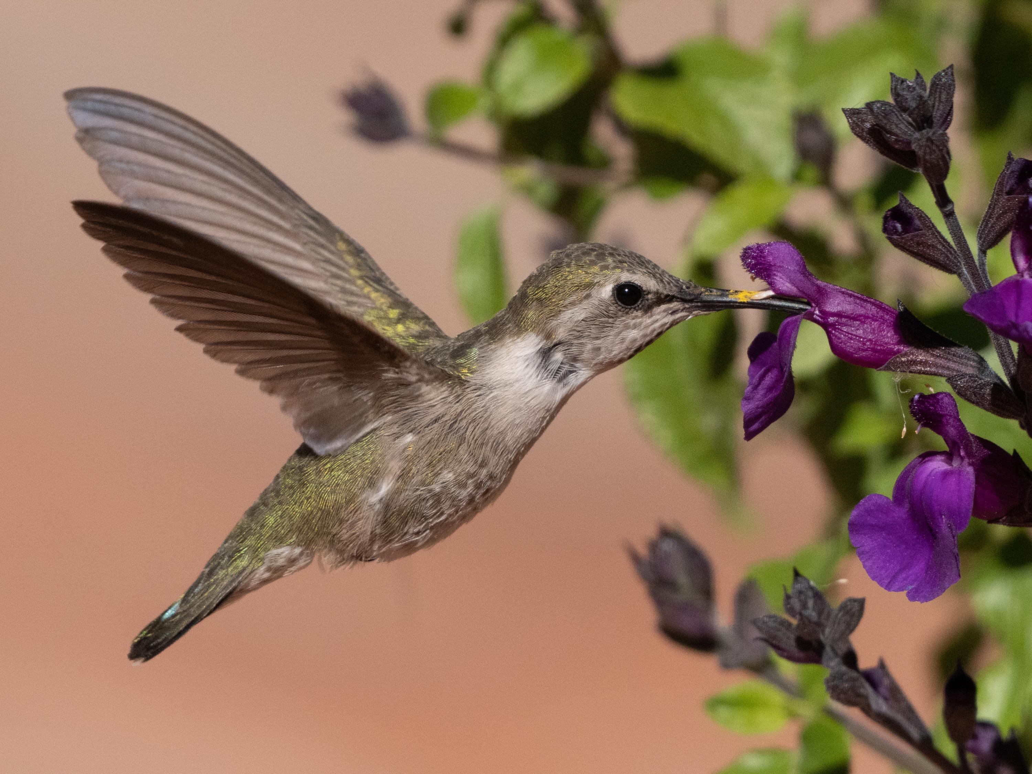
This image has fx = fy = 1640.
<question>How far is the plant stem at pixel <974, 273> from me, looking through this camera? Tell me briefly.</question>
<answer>The camera is 15 cm from the plant stem at pixel <974, 273>.</answer>
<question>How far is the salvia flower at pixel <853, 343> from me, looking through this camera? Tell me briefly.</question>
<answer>The camera is 16 cm from the salvia flower at pixel <853, 343>.</answer>
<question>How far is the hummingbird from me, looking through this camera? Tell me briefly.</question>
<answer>The camera is 18 cm from the hummingbird.</answer>
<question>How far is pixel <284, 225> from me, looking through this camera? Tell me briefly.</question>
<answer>The camera is 21 cm from pixel <284, 225>.</answer>
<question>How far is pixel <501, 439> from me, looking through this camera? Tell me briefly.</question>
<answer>The camera is 18 cm from pixel <501, 439>.</answer>
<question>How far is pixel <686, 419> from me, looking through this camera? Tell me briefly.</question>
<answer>The camera is 24 cm from pixel <686, 419>.</answer>
